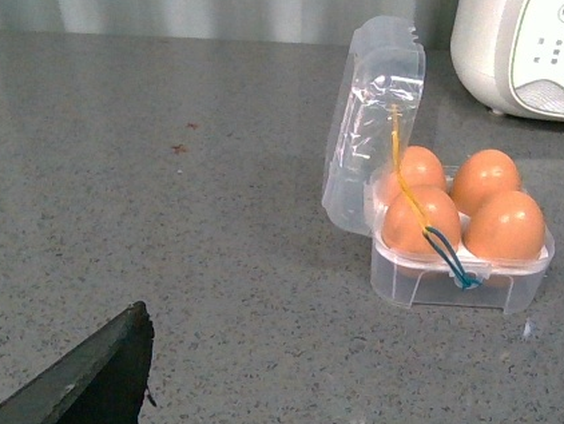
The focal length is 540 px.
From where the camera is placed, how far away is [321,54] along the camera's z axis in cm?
72.8

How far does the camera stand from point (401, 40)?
0.779 feet

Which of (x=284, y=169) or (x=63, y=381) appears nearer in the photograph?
(x=63, y=381)

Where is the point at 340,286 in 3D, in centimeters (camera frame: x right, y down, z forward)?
(3.4, 4.3, 30.7)

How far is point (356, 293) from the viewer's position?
302mm

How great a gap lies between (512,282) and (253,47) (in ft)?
1.853

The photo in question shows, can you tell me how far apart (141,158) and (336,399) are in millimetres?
278

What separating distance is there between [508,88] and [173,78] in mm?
365

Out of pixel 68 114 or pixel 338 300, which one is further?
pixel 68 114

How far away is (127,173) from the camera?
42.3cm

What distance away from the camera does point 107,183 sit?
16.10 inches

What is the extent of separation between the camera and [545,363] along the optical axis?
256 millimetres

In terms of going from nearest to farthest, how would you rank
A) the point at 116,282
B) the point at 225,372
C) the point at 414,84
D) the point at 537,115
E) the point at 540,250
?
1. the point at 414,84
2. the point at 225,372
3. the point at 540,250
4. the point at 116,282
5. the point at 537,115

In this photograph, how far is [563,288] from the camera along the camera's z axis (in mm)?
307

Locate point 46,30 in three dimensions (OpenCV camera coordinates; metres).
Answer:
(-0.335, -0.260, 0.782)

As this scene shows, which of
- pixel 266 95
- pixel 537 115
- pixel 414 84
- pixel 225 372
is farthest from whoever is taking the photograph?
pixel 266 95

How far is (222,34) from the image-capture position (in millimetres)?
752

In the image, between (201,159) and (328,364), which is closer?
(328,364)

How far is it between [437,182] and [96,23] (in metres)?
0.626

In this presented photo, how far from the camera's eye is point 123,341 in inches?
3.50

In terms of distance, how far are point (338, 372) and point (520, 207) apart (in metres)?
0.127

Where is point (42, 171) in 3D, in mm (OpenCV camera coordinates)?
(-184, -31, 423)

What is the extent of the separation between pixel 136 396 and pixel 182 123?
432 mm
